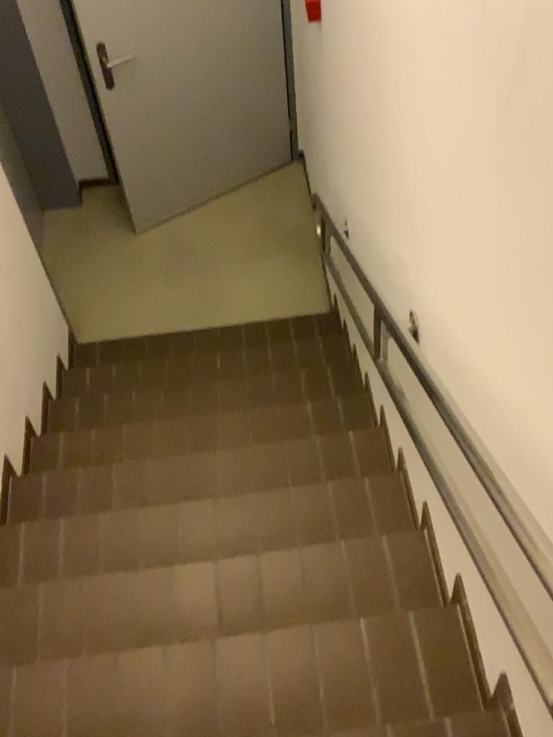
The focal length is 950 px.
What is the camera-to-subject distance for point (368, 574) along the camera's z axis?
2269 millimetres

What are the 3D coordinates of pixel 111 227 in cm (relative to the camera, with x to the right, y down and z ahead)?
(-82, -71, 479)

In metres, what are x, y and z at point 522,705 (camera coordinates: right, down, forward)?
(0.38, 0.53, 1.49)

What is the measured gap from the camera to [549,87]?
107 cm

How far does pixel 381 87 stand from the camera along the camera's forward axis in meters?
2.20

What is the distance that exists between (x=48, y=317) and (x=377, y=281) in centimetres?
165

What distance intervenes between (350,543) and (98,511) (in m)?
0.81

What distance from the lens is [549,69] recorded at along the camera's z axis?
1.06 meters

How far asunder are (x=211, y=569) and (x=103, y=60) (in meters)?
2.44

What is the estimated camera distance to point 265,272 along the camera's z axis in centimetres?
451

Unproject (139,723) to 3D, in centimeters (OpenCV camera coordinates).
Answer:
(-28, 72, 194)

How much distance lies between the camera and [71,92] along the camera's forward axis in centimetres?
438

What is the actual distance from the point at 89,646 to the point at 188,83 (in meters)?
2.86

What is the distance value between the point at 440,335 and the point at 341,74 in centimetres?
132

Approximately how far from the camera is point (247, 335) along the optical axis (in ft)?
13.5

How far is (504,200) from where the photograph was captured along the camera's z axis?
1.33 meters

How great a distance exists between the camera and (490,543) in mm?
1637
